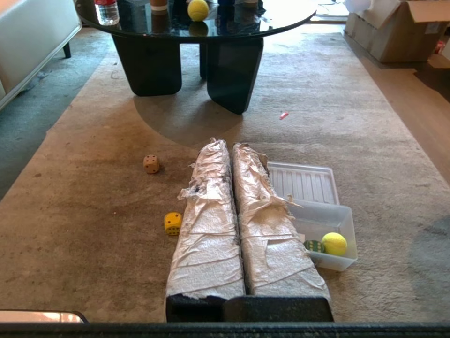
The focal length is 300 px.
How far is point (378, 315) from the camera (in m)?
0.721
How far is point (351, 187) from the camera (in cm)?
102.8
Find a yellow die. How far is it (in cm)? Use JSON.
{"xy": [174, 217], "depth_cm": 88.0}
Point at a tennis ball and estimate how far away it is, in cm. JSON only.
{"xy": [334, 241], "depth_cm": 80.9}
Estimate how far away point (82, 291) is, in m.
0.774
